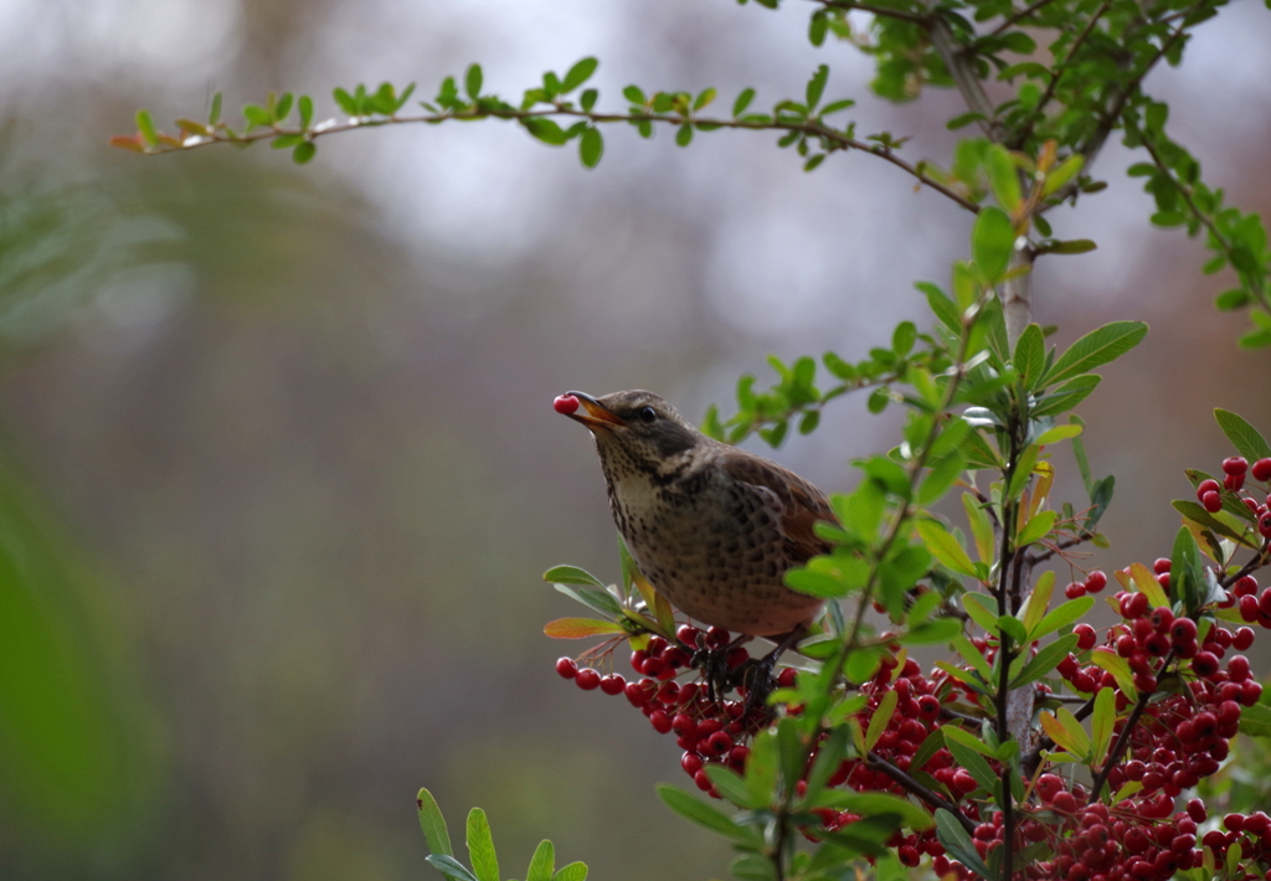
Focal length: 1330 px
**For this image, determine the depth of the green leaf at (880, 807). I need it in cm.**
41.9

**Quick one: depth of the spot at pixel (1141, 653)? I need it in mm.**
492

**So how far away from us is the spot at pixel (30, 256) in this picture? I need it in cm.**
35.8

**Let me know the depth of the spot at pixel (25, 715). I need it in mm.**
311

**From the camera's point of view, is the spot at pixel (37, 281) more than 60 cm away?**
no

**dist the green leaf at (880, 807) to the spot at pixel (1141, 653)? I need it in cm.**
13.7

